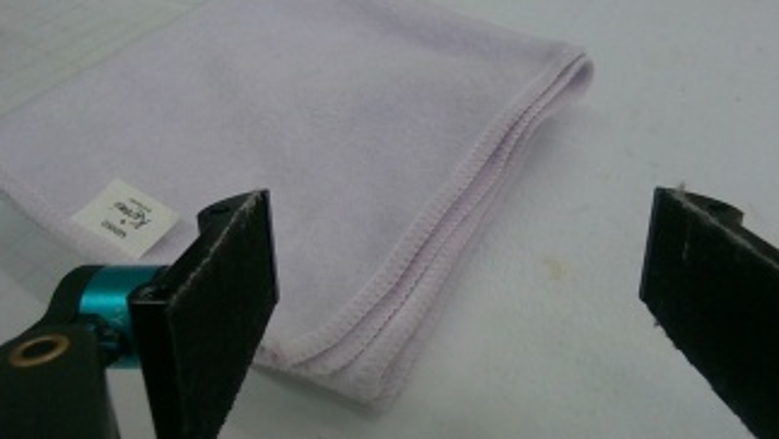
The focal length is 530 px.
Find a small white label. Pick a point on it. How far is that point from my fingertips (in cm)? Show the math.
Where the fingertips would meet: pixel (445, 232), depth ≈ 11.2 cm
Small white label: pixel (121, 213), depth ≈ 16.1 cm
Forward = object depth - fingertip depth = 16.1 - 11.2 = 4.9 cm
Right of the fingertips ≈ -9.6 cm
Down from the fingertips ≈ -0.3 cm
Straight-line distance = √(forward² + right² + down²) = √(4.9² + (-9.6)² + (-0.3)²) = 10.8 cm
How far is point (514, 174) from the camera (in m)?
0.222
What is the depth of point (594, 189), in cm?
21.5
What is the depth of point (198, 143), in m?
0.189
